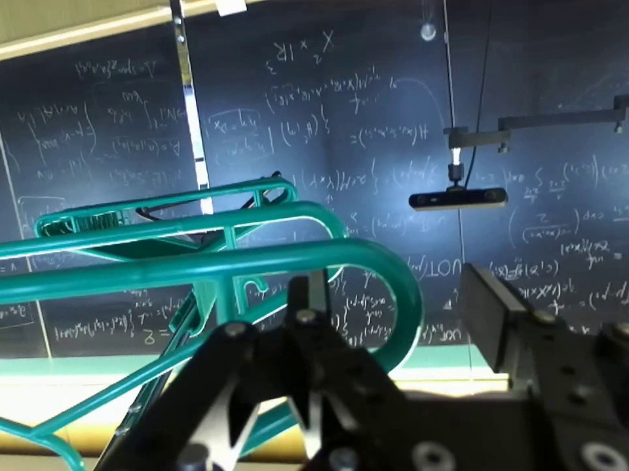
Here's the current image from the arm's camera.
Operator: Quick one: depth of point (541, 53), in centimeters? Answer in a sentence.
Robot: The distance from the camera to point (541, 53) is 165.8 cm.
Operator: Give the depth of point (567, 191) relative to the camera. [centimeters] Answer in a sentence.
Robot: In this image, the depth of point (567, 191) is roughly 171.2 cm.
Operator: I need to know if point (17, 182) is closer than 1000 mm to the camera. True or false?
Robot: false
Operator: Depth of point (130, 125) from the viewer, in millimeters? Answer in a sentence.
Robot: The camera is separated from point (130, 125) by 2020 mm.
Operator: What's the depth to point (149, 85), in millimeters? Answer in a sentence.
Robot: Seen from the camera, point (149, 85) lies at a depth of 1970 mm.
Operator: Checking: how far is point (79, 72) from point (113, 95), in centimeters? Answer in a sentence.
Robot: Between point (79, 72) and point (113, 95), the distance is 19.6 cm.
